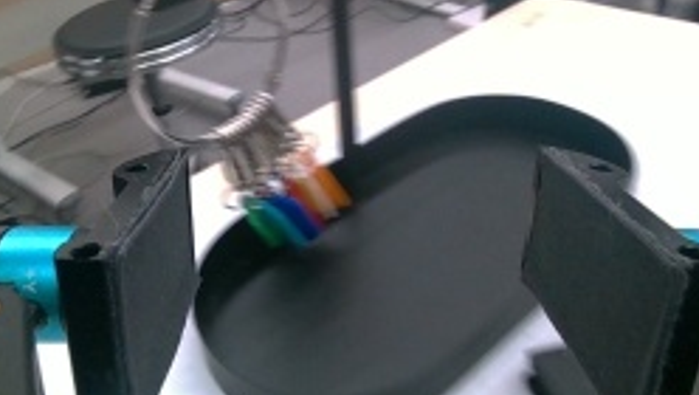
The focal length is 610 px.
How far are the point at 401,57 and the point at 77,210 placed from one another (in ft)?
3.691

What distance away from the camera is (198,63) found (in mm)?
2162

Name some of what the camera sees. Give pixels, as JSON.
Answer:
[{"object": "ring", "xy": [209, 46]}]

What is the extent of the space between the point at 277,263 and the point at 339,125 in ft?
0.304

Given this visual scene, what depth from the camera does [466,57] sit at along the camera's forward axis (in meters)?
0.613

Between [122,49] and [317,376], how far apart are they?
33.72 inches

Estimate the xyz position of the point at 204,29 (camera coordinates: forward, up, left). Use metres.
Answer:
(1.075, 0.301, 0.261)

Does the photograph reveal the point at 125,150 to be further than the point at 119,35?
Yes

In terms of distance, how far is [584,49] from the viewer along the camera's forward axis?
0.573 m

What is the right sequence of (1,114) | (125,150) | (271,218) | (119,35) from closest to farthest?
(271,218), (119,35), (125,150), (1,114)

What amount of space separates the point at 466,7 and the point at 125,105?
1278mm

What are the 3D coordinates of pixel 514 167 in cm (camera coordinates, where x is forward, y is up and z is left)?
(43.1, 2.1, -11.3)

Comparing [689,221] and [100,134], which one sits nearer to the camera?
[689,221]

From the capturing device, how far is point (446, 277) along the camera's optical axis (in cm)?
35.3

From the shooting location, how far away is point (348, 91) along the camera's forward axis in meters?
0.360

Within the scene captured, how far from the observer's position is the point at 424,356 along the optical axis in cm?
31.0

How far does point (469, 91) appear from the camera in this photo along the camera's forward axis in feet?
1.734

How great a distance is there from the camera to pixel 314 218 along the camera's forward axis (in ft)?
1.161
